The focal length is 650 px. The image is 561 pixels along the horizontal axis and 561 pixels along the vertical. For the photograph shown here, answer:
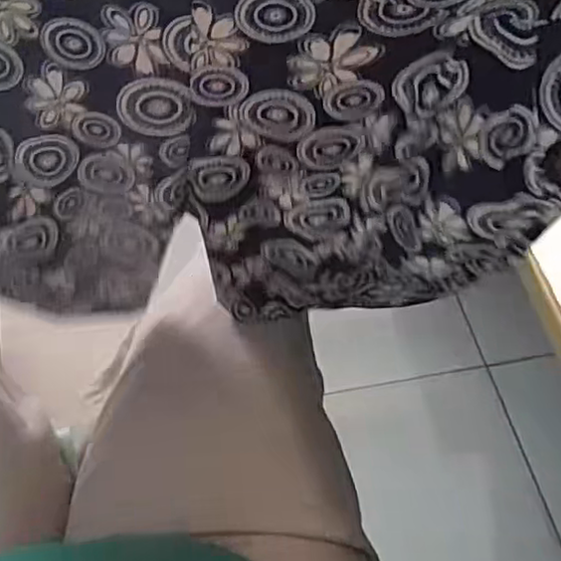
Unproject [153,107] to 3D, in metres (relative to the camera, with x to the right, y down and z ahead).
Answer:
(-0.073, -0.099, 0.355)

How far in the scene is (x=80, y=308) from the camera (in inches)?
22.16

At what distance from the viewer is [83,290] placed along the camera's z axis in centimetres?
53.1

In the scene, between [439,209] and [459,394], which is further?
[459,394]

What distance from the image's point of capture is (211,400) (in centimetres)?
53.7

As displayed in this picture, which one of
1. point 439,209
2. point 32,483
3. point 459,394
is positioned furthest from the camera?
point 459,394

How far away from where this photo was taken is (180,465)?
52.7 cm

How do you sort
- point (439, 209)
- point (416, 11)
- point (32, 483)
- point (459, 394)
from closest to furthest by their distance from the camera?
point (416, 11)
point (439, 209)
point (32, 483)
point (459, 394)

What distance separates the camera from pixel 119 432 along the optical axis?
0.526 meters

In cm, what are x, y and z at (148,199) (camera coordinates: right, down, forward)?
(-9.1, -5.7, 43.1)

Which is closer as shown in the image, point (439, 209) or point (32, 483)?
point (439, 209)

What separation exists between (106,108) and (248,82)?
3.25 inches

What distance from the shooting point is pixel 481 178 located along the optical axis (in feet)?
1.203

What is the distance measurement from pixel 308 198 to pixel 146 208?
0.111 meters

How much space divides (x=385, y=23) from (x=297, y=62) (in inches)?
1.88

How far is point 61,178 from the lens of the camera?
0.399 meters

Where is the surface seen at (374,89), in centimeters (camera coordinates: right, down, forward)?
(4.7, -10.2, 34.6)

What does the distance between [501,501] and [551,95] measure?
0.872 metres

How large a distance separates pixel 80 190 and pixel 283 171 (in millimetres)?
137

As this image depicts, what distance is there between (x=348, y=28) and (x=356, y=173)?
0.132 meters

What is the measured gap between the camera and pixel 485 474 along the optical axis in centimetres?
107.9

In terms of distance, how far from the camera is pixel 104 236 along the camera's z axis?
0.474 meters

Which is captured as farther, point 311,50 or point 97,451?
point 97,451
